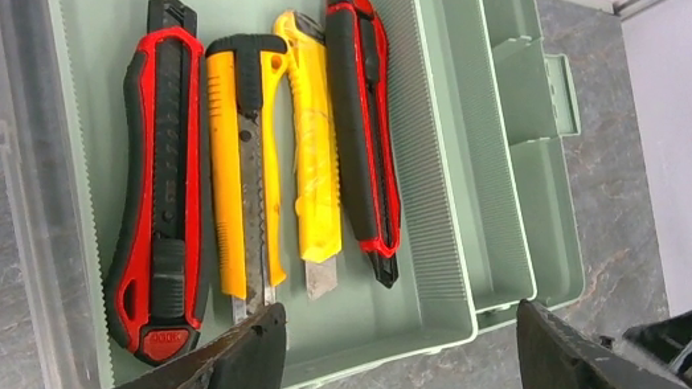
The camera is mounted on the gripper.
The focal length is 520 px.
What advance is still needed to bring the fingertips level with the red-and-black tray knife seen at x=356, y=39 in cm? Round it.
17 cm.
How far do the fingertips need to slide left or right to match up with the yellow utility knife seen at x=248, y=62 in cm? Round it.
7 cm to the left.
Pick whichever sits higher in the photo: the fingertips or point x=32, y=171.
Point x=32, y=171.
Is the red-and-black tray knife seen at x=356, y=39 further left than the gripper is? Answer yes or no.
Yes.
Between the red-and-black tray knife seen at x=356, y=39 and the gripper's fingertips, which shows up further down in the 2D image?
The gripper's fingertips.
